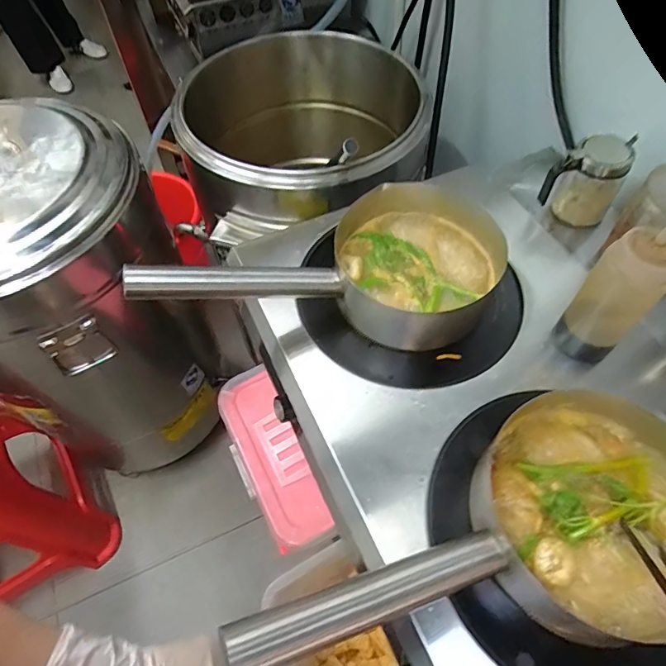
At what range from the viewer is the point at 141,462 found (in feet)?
3.82

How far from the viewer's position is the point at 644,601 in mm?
395

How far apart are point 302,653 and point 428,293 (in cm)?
39.0

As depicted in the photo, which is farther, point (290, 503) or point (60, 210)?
point (290, 503)

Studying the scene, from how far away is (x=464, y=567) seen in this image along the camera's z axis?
37.9 cm

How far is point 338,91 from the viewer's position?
0.98m

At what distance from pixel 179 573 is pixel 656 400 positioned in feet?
3.58

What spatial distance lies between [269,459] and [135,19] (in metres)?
1.61

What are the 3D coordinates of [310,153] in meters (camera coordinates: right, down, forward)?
(-0.055, -0.435, 1.141)

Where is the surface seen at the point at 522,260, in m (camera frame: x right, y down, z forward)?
(0.299, -0.114, 0.743)

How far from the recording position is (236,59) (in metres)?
0.87

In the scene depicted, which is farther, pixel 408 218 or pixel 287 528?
pixel 287 528

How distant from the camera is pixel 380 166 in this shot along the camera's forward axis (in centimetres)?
72.9

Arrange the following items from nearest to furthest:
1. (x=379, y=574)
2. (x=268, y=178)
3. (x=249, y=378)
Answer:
(x=379, y=574)
(x=268, y=178)
(x=249, y=378)

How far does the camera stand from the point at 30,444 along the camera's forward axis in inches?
50.23

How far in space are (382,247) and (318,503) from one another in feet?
1.31

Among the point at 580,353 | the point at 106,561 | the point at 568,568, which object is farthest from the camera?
the point at 106,561

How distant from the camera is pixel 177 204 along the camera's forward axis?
1.51 metres

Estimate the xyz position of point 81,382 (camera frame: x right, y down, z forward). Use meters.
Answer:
(-0.523, 0.102, 0.980)

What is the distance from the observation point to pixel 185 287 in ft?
1.61

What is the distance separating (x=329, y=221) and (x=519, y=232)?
0.972 ft

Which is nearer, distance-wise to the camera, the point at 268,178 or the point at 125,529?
the point at 268,178

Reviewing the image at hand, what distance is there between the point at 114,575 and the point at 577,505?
113.6 centimetres
